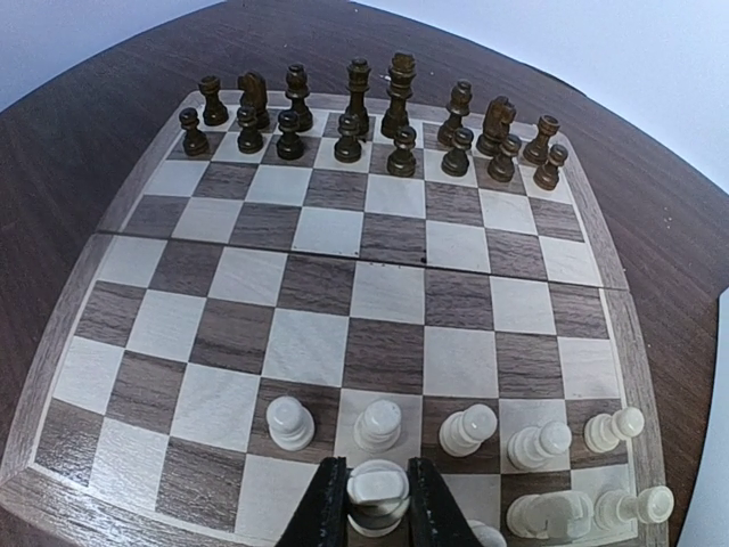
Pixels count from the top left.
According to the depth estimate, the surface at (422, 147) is 8.8 in from the camera.
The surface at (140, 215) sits 7.0 in from the camera.
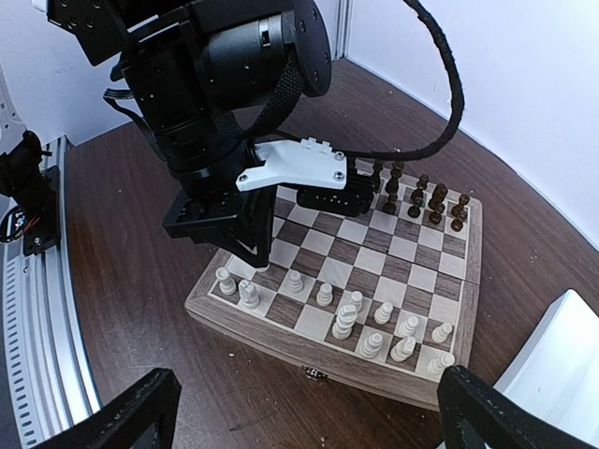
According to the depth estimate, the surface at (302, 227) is 14.3 in from the camera.
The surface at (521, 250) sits 14.9 in from the camera.
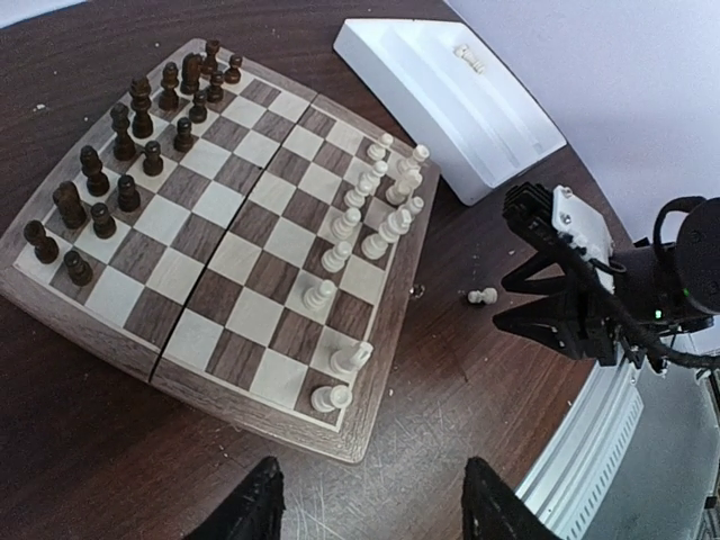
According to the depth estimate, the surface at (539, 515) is 11.8 in from the camera.
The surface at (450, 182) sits 15.5 in from the camera.
